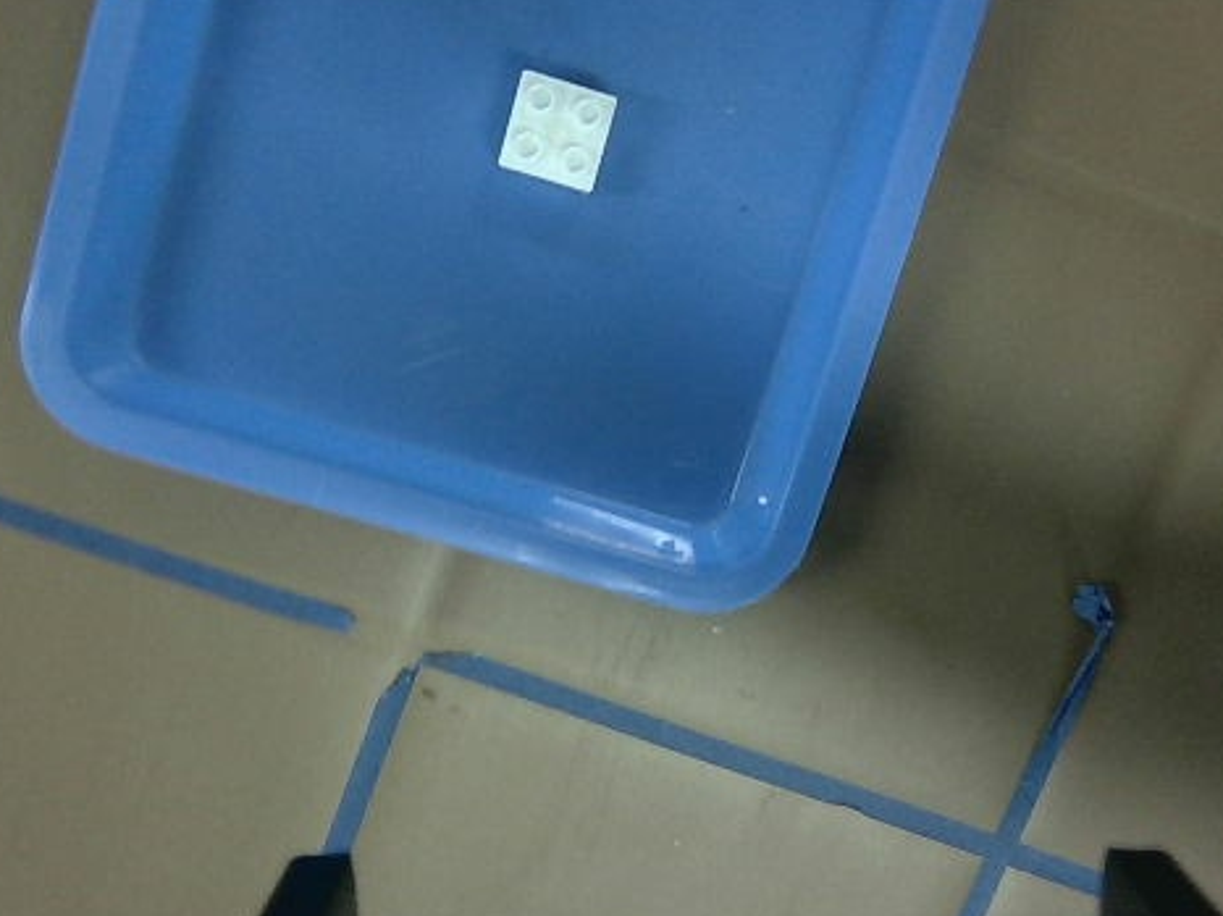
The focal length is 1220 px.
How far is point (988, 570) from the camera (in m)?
0.452
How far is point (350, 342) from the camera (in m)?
0.422
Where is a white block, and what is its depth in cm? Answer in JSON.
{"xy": [560, 122], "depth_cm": 39.8}
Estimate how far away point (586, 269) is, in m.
0.424
